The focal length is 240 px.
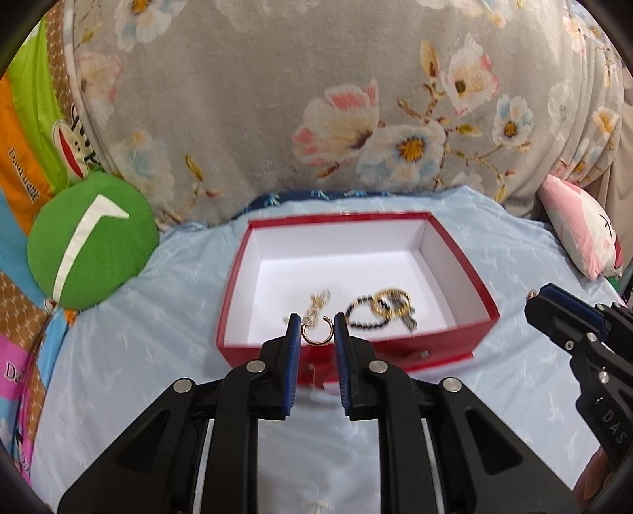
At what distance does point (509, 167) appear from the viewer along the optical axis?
49.7 centimetres

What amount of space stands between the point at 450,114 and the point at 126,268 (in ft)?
2.624

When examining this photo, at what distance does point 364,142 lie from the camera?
1.528 feet

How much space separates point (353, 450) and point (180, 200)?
22.98 inches

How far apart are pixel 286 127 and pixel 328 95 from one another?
0.337 feet

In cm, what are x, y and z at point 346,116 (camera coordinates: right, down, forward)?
(5.7, -27.0, 41.3)

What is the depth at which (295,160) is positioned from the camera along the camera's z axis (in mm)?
482

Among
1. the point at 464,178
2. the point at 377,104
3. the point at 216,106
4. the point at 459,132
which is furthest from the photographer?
the point at 464,178

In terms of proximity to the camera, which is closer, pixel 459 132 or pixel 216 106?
pixel 216 106

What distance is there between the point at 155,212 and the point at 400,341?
0.614 m

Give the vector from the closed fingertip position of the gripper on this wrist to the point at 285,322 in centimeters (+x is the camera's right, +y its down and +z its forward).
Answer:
(-4.5, 6.1, 21.6)

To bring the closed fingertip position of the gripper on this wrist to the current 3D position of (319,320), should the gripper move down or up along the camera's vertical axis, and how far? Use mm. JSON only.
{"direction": "down", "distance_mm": 57}

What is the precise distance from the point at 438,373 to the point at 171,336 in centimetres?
39.6

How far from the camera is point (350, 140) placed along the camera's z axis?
0.459m

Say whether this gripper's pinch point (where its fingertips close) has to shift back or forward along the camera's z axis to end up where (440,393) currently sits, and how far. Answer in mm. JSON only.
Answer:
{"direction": "back", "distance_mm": 70}

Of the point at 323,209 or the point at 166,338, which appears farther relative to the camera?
the point at 323,209

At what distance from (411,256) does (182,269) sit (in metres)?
0.450

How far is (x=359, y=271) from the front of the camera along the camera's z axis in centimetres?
42.4

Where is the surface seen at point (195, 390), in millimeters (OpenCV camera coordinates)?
(-41, 45, 65)

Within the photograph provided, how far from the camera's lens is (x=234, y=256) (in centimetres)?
45.4

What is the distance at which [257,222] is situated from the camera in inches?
15.96

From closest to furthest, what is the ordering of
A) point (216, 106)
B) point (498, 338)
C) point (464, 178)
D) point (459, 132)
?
point (498, 338) < point (216, 106) < point (459, 132) < point (464, 178)

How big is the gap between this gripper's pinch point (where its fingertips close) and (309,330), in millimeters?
211

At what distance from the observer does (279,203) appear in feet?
1.670

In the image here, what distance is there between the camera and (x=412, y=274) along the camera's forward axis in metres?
0.413

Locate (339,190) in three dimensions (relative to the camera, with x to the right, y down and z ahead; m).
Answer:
(0.053, -0.157, 0.559)

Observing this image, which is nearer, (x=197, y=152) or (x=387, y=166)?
(x=197, y=152)
